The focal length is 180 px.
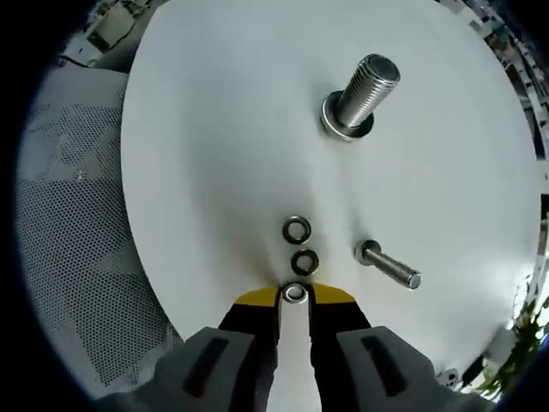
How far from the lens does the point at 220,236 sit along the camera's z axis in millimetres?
123

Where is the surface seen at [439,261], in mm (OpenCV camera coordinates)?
(149, 55, 127)

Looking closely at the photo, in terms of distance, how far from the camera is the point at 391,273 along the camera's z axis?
82mm

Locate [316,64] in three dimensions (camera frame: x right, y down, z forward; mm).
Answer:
(24, -120, 119)

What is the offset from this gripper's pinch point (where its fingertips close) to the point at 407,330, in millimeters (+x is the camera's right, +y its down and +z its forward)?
(115, 77, 1)

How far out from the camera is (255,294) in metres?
0.092

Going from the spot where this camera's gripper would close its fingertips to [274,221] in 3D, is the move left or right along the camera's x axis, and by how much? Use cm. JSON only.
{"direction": "left", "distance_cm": 2.1}

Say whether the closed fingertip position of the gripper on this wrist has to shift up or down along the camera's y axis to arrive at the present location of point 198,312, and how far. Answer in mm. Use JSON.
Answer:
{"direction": "down", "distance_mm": 38}

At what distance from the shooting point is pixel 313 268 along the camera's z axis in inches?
4.85

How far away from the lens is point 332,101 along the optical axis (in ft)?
0.335

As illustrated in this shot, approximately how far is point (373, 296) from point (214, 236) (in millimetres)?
135

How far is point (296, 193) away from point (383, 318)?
138 millimetres

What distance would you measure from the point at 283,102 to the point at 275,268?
12.2cm

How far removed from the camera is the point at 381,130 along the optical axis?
0.400 feet

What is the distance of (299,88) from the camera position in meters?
0.120

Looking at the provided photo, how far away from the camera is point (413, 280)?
64 mm

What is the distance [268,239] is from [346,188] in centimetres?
6.5

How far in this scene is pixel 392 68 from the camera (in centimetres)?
5.3

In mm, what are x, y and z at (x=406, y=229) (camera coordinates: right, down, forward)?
(95, 19, 125)

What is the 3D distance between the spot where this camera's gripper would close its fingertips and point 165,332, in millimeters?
173

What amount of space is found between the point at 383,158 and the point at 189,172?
5.83 inches

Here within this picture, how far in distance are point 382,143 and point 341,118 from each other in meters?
0.046
